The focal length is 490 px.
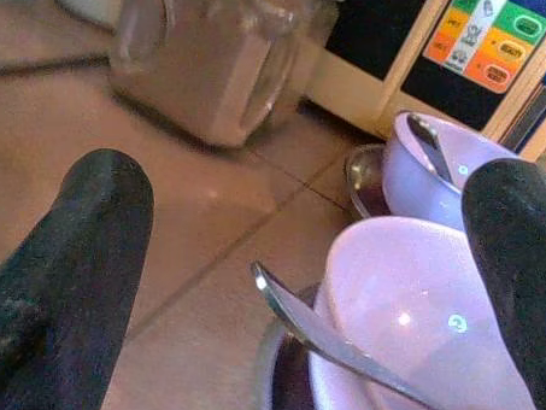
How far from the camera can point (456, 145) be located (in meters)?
0.357

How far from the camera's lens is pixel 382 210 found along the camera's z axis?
29.1cm

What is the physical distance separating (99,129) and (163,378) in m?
0.173

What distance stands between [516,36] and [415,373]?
26.0 cm

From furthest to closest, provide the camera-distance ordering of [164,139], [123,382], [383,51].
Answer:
1. [383,51]
2. [164,139]
3. [123,382]

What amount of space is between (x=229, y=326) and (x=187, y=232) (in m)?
0.061

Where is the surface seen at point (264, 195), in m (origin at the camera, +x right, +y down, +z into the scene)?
(-0.006, -0.006, 0.311)

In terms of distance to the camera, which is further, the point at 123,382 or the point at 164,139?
the point at 164,139

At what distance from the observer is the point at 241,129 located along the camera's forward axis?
30.8 cm

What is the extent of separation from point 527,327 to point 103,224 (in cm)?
7.0

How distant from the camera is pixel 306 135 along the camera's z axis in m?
0.397

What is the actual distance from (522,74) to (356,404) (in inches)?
11.82

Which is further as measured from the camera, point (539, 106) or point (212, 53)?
point (539, 106)

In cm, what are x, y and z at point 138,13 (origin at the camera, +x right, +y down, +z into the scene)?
(-8.3, -11.7, 29.0)

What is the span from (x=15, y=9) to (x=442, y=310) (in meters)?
0.395

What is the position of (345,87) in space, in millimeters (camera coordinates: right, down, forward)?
(59, -97, 395)

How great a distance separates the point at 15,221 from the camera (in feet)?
0.709

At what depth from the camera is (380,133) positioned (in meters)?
0.398

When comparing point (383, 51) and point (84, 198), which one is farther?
point (383, 51)

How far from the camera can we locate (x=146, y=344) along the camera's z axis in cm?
19.3

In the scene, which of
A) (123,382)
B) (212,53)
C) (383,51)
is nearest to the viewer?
(123,382)

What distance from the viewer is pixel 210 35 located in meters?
0.277

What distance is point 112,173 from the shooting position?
0.291 feet
